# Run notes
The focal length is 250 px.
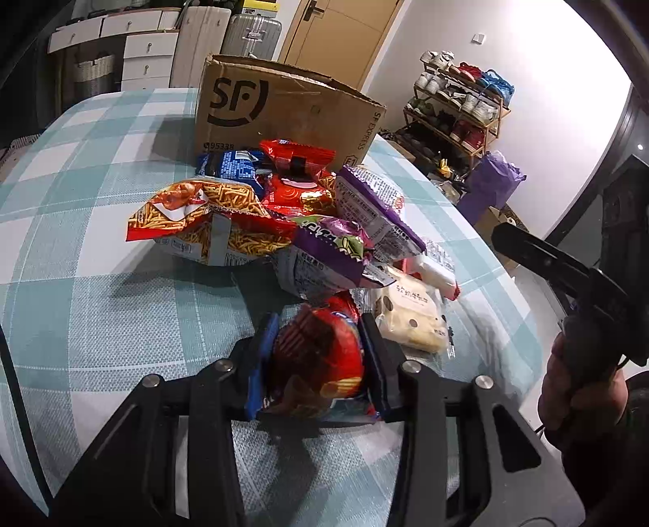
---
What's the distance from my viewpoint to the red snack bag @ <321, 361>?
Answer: 82 mm
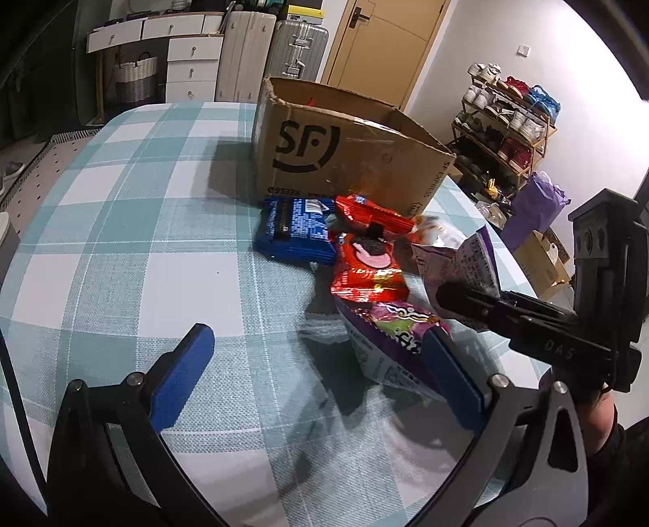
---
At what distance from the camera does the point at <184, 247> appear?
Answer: 187 mm
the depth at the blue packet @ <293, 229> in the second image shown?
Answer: 193 mm
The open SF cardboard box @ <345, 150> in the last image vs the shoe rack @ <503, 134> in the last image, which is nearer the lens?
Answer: The open SF cardboard box
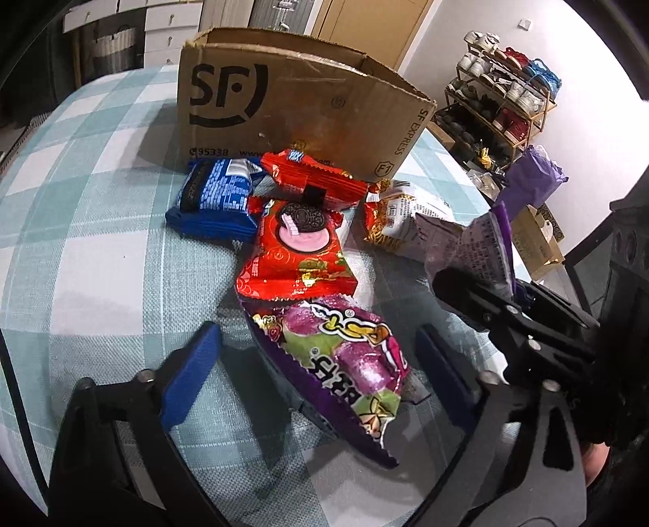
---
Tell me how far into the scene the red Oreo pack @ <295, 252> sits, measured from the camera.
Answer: 126 mm
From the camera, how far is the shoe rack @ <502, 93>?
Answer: 896 mm
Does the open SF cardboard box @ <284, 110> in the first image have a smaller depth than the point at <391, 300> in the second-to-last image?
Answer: No
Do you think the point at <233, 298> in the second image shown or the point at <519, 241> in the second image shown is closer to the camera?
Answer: The point at <233, 298> in the second image shown
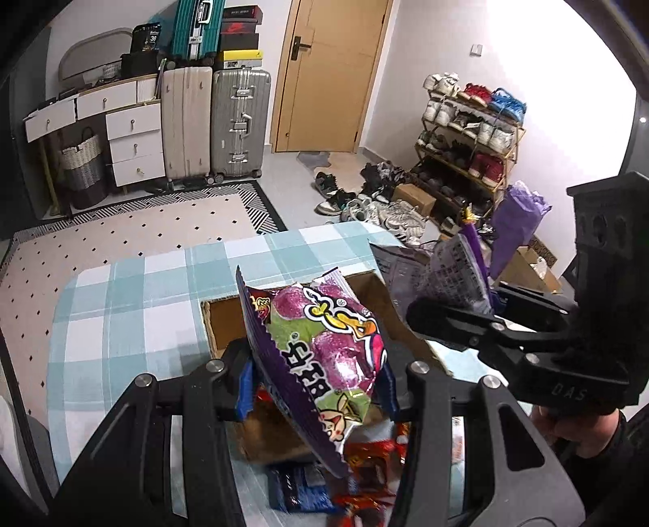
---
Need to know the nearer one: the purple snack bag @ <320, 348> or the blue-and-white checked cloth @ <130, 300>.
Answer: The purple snack bag
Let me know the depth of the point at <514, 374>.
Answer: 72 mm
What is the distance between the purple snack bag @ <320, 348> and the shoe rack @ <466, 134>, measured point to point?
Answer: 1561 mm
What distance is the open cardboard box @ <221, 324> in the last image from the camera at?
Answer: 241 mm
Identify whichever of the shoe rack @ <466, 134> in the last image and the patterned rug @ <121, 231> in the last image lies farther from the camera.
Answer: The shoe rack
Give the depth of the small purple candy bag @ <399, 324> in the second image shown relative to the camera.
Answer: 139 mm
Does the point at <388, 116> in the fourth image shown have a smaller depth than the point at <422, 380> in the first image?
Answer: No
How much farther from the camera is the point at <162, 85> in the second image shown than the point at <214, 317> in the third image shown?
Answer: 1018 mm
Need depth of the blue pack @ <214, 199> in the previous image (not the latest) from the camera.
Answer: 136 mm
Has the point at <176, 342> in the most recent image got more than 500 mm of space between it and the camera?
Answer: No
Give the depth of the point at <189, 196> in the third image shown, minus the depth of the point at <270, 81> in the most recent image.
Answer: -1058 mm
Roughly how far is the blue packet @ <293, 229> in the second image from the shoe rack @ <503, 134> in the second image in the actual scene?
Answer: 1776 mm
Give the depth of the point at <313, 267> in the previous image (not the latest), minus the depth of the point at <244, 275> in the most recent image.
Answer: -262 mm
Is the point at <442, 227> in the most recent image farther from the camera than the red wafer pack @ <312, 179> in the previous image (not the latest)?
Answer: Yes
